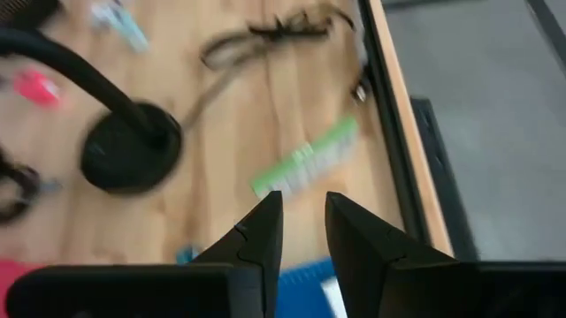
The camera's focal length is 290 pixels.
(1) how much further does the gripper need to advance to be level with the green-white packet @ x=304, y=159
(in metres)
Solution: 0.149 m
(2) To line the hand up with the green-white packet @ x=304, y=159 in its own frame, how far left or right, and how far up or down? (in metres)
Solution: 0.008 m to the right / 0.038 m down
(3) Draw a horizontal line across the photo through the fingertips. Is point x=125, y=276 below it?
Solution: yes
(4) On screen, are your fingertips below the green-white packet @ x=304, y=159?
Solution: yes
